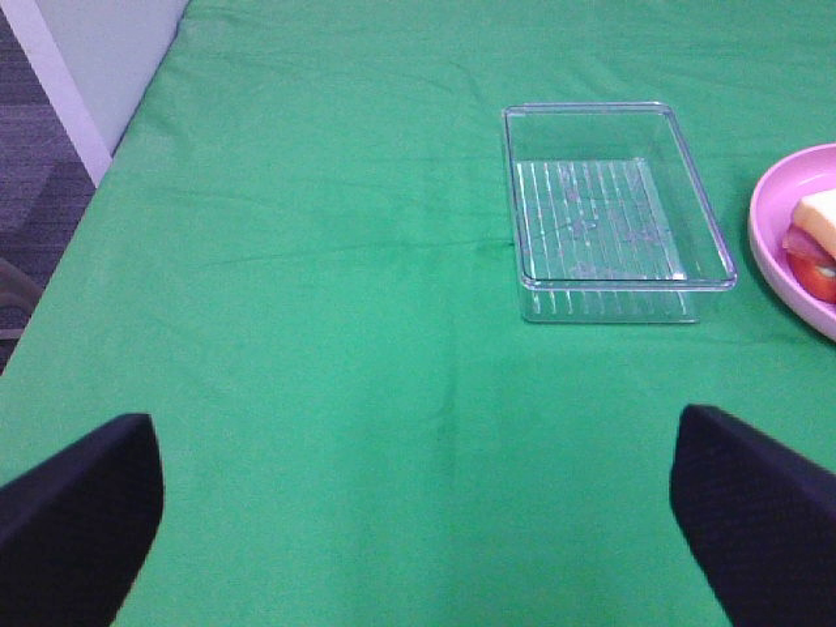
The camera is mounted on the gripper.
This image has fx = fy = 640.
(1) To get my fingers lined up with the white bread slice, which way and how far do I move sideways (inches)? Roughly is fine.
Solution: 11in to the right
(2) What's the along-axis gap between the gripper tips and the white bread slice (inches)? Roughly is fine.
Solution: 13in
